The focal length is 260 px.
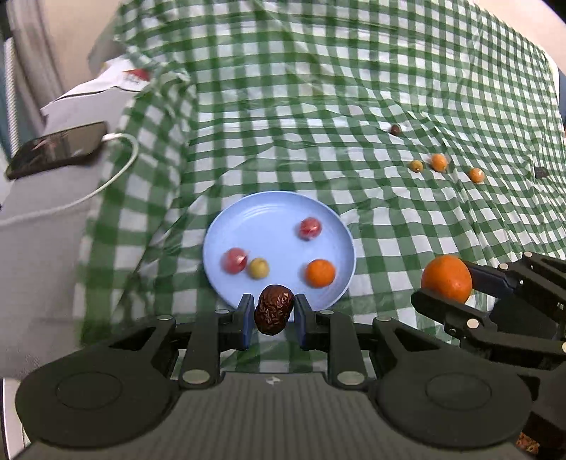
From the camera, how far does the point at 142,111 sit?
359 mm

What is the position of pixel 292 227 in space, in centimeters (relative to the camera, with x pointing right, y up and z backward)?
(2.5, 1.1, -38.1)

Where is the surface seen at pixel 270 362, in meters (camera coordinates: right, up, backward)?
(-0.005, -0.140, -0.269)

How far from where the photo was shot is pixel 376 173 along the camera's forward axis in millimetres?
467

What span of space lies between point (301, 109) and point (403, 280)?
1.460 ft

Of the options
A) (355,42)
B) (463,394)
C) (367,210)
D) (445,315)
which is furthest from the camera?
(355,42)

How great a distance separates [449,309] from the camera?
0.12 meters

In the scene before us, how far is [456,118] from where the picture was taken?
1.953ft

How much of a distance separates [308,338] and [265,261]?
0.23 m

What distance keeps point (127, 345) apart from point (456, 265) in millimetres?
179

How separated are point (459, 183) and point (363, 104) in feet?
1.01

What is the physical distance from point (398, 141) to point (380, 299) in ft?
1.28

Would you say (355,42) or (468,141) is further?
(468,141)

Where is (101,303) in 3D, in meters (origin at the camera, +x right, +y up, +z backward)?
(-0.149, -0.058, -0.186)

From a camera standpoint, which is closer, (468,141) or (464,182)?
(464,182)

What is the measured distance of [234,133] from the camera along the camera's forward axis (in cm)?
52.0

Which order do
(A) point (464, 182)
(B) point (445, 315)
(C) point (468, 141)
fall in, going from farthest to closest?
1. (C) point (468, 141)
2. (A) point (464, 182)
3. (B) point (445, 315)

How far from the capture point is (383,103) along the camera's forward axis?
0.59m

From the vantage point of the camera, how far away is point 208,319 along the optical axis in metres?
0.09

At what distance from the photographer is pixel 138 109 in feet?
1.16

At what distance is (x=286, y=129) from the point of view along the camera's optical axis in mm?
533

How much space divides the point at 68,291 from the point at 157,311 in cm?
13.8

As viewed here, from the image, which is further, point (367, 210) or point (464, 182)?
point (464, 182)
